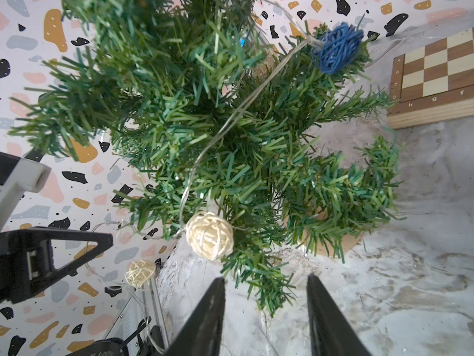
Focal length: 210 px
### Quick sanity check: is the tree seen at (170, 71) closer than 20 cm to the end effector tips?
yes

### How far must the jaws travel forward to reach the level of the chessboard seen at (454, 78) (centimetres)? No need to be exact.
22

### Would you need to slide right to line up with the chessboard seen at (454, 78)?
yes

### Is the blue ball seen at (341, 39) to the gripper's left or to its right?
right

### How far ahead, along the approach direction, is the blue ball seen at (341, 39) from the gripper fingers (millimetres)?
85

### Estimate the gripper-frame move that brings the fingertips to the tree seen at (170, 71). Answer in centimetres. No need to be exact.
left: 5, then up: 8, then forward: 6

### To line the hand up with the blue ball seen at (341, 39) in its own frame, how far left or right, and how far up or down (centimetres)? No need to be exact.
right: 5, then up: 10

